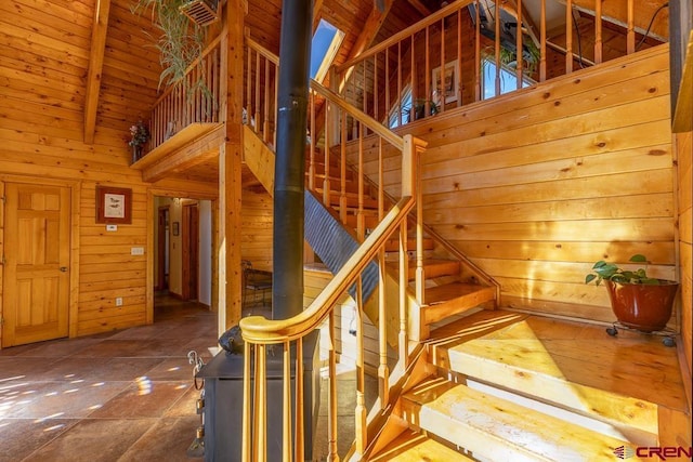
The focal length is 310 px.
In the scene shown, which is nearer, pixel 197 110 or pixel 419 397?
pixel 419 397

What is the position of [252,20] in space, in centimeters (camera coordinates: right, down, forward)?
(-121, -273, 404)

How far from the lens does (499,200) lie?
2344 millimetres

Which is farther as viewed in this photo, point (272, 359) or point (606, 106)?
point (606, 106)

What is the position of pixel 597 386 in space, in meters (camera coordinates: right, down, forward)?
(0.97, 0.60, 1.21)

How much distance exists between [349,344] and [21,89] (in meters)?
4.57

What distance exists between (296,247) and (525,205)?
5.48ft

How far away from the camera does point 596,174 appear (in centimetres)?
196

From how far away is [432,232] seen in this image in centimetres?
272

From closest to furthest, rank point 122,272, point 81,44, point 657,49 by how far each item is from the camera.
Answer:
point 657,49, point 81,44, point 122,272

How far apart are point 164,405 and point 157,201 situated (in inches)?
234

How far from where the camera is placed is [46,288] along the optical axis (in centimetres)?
387

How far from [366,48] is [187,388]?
15.6 feet

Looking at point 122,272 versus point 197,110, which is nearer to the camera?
point 197,110

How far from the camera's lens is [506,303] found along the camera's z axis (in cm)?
230

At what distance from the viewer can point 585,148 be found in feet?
6.56

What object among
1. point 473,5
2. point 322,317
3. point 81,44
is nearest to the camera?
point 322,317

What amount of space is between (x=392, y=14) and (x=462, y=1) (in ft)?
8.98

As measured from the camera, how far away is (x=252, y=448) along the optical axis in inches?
52.9

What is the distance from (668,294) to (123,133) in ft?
18.9

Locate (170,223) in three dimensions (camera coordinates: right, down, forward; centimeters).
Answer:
(-386, -17, 686)

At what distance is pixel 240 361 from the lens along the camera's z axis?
1.63 m

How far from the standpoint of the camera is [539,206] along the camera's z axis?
2168mm
